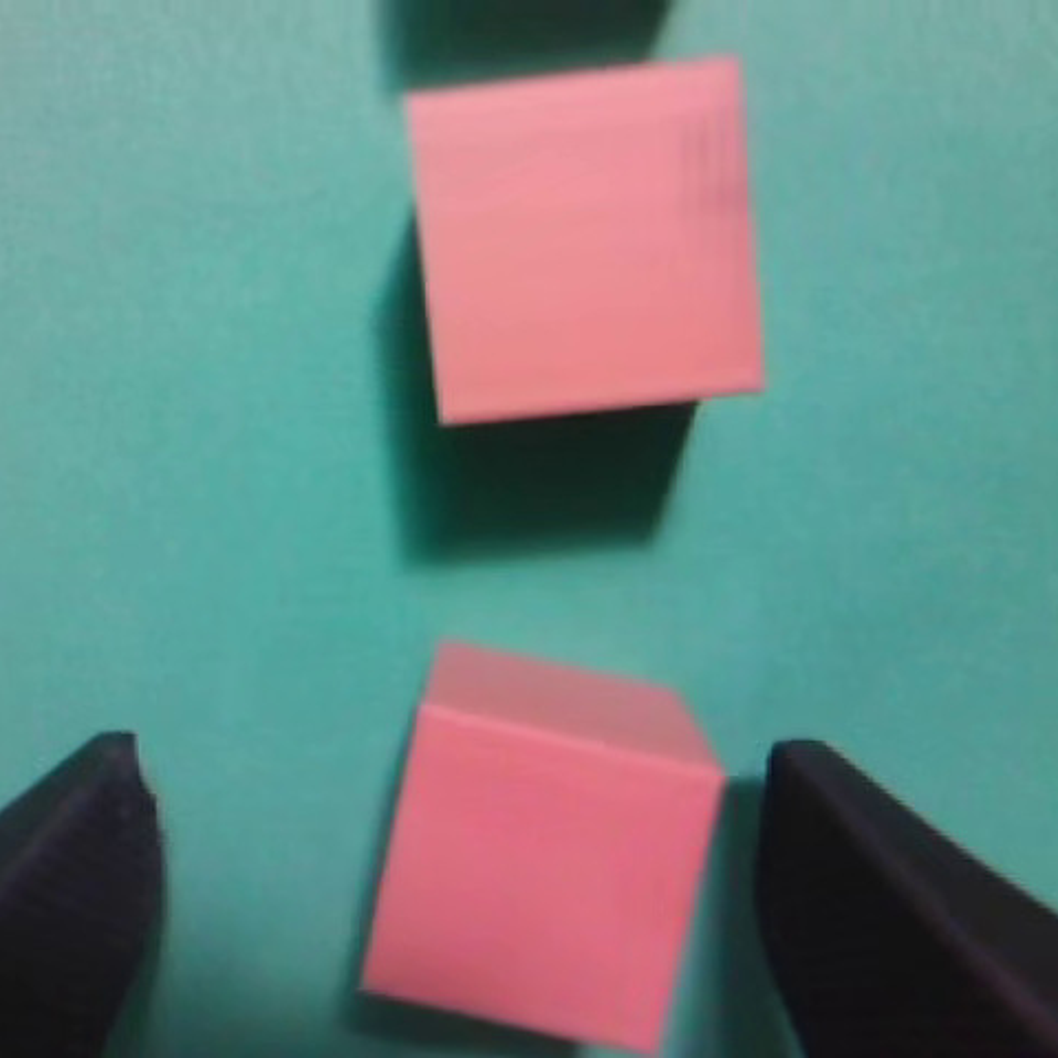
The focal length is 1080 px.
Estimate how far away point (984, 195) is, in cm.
12.7
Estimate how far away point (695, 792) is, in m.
0.108
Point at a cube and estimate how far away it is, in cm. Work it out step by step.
Location: (560, 787)
Edge pixels: (396, 811), (697, 881)
Size in the image = √((697 - 396)² + (881 - 811)²) = 309 px
True size ≈ 3.1 cm
Depth = focal length · true size / size in the image = 1080 · 3.1 / 309 = 10.8 cm
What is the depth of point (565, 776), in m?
0.109
